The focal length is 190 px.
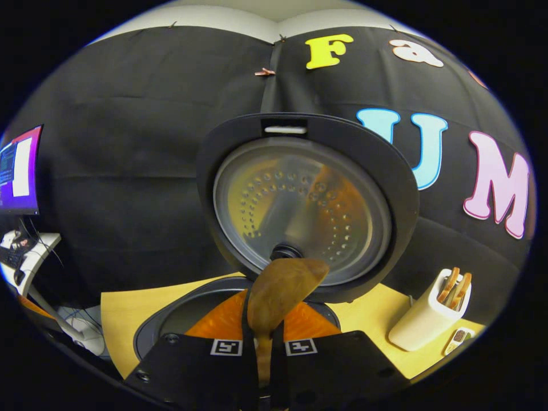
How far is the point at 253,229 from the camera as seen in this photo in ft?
0.76

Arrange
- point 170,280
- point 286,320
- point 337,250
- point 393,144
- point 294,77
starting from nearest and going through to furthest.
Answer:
point 286,320
point 337,250
point 393,144
point 294,77
point 170,280

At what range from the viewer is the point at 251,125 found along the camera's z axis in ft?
0.44

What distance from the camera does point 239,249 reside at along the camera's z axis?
264 millimetres

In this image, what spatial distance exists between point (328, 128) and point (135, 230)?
1030 millimetres

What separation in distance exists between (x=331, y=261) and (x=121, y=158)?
0.96m

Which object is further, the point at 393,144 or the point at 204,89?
the point at 204,89

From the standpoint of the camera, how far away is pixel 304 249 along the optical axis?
0.21 meters

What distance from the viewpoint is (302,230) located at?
193 mm

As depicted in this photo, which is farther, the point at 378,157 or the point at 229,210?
the point at 229,210

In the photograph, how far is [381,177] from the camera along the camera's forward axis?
112mm

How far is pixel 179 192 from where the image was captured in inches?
36.37

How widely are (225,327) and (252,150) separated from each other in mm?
154

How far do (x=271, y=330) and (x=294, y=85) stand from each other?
35.49 inches

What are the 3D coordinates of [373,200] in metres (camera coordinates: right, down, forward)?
(0.078, -0.005, 0.129)

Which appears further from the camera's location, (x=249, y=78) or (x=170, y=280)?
(x=170, y=280)

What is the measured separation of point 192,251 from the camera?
1068 mm

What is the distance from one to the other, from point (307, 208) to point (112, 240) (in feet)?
3.32

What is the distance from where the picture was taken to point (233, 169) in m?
0.18

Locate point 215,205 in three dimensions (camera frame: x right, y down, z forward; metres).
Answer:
(-0.075, -0.001, 0.227)

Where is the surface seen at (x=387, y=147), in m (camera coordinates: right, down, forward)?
(0.074, -0.043, 0.097)

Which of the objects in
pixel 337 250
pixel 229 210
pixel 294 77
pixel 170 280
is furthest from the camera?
pixel 170 280
